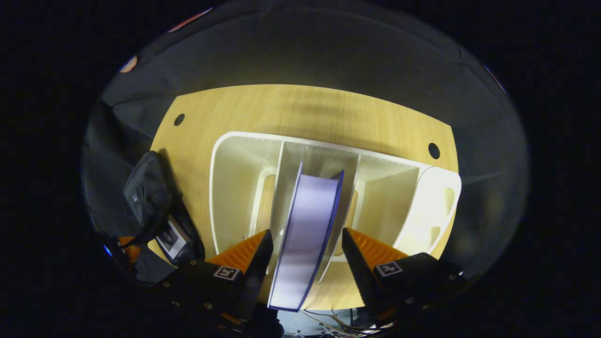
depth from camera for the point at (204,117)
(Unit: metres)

About 0.367m from the camera.

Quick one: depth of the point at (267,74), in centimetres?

29.8cm.

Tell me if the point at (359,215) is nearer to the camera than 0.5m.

yep

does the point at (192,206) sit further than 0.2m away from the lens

yep

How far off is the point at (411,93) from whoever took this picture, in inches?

The camera is 9.0in from the point at (411,93).

